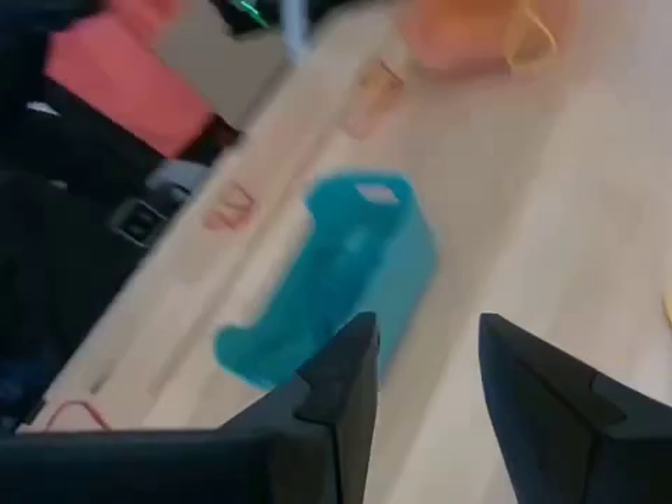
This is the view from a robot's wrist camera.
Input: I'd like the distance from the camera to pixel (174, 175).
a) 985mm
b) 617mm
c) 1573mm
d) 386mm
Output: b
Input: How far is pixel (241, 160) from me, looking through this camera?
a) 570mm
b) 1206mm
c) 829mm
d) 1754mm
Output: a
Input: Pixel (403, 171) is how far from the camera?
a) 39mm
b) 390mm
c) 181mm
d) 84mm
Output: b
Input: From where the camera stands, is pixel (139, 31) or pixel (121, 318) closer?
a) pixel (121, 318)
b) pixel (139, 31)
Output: a
